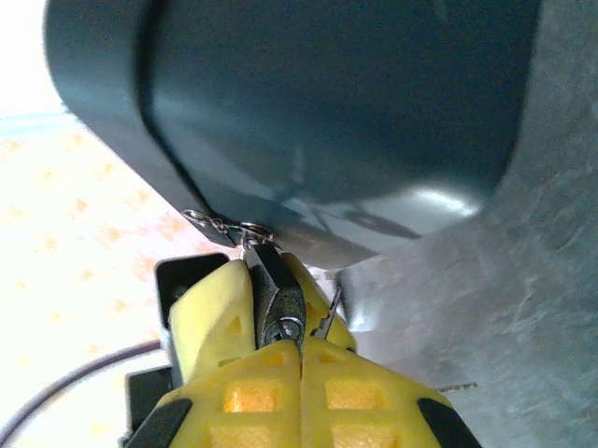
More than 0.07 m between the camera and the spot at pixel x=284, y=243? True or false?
true
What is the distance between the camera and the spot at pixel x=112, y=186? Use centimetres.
74.2 cm
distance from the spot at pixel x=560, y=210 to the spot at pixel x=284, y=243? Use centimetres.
9.0 cm
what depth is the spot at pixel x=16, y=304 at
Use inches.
27.0 in
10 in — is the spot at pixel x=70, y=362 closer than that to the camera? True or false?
false
